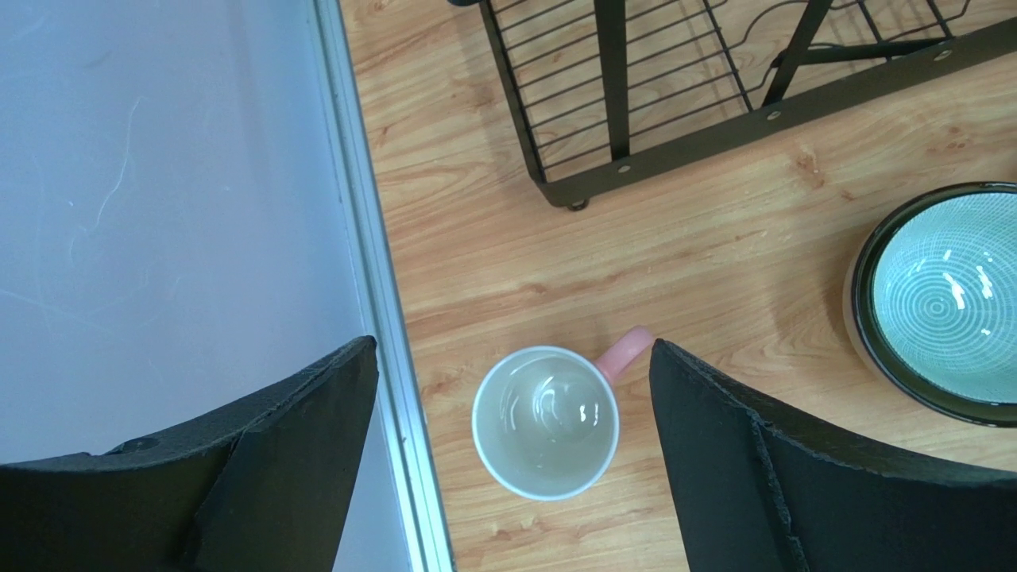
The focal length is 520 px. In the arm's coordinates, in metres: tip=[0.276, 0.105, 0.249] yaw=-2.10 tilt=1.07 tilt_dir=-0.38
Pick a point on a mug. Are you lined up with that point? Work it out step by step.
Mug: pixel (547, 421)
Spot straight below the gripper: (583, 369)
Gap right in the picture ≈ -0.040 m
Gap up in the picture ≈ -0.034 m
Picture right, in the arm's axes = (cos(yaw), sin(yaw)) = (cos(-2.10), sin(-2.10)) = (-0.505, -0.863)
Picture up, in the arm's axes = (-sin(yaw), cos(yaw)) = (0.863, -0.505)
Move = gap right × picture right + gap up × picture up = -0.040 × (-0.505, -0.863) + (-0.034) × (0.863, -0.505) = (-0.009, 0.052) m
Goal = tip + move = (0.276, 0.105) + (-0.009, 0.052) = (0.267, 0.157) m
Length of the move = √((-0.009)² + 0.052²) = 0.053 m
Lined up (within 0.02 m)? 0.053 ≥ 0.02, so no
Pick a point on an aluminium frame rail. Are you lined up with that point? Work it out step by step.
Aluminium frame rail: pixel (382, 298)
Spot straight below the gripper: (583, 369)
Gap right in the picture ≈ -0.194 m
Gap up in the picture ≈ 0.065 m
Picture right, in the arm's axes = (cos(yaw), sin(yaw)) = (cos(-2.10), sin(-2.10)) = (-0.505, -0.863)
Picture up, in the arm's axes = (-sin(yaw), cos(yaw)) = (0.863, -0.505)
Move = gap right × picture right + gap up × picture up = -0.194 × (-0.505, -0.863) + 0.065 × (0.863, -0.505) = (0.154, 0.135) m
Goal = tip + move = (0.276, 0.105) + (0.154, 0.135) = (0.430, 0.240) m
Length of the move = √(0.154² + 0.135²) = 0.205 m
Lined up (within 0.02 m)? 0.205 ≥ 0.02, so no
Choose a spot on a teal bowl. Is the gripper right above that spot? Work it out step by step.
Teal bowl: pixel (943, 298)
Spot straight below the gripper: (583, 369)
Gap right in the picture ≈ 0.198 m
Gap up in the picture ≈ 0.042 m
Picture right, in the arm's axes = (cos(yaw), sin(yaw)) = (cos(-2.10), sin(-2.10)) = (-0.505, -0.863)
Picture up, in the arm's axes = (-sin(yaw), cos(yaw)) = (0.863, -0.505)
Move = gap right × picture right + gap up × picture up = 0.198 × (-0.505, -0.863) + 0.042 × (0.863, -0.505) = (-0.064, -0.192) m
Goal = tip + move = (0.276, 0.105) + (-0.064, -0.192) = (0.212, -0.087) m
Length of the move = √((-0.064)² + (-0.192)²) = 0.202 m
Lined up (within 0.02 m)? 0.202 ≥ 0.02, so no
